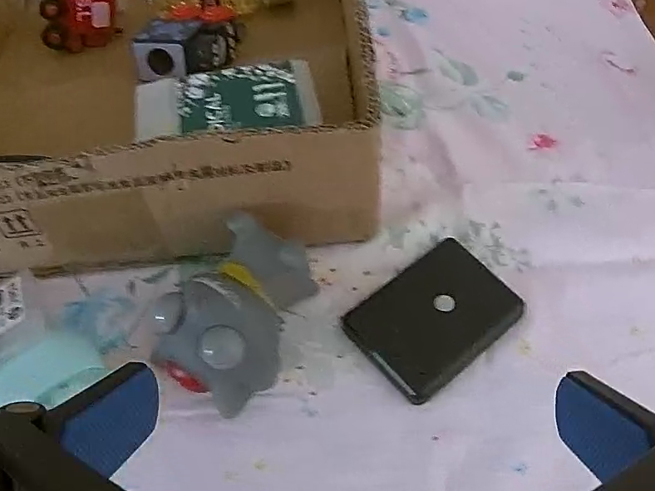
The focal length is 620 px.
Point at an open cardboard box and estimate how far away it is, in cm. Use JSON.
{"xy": [115, 204], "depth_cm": 24.4}
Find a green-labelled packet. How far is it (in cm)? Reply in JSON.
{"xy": [235, 105], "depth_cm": 26.8}
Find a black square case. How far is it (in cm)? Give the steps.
Pixel: (435, 316)
Edges: (396, 275), (473, 362)
Apparent span = √((473 − 396)² + (362 − 275)²) = 116 px
True span ≈ 5.2 cm
Depth = focal length × true span / apparent span = 620 × 5.2 / 116 = 27.8 cm
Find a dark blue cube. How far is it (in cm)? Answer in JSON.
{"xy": [181, 51], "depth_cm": 31.1}
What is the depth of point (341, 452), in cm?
23.6
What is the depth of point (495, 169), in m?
0.321
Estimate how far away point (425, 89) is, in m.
0.357
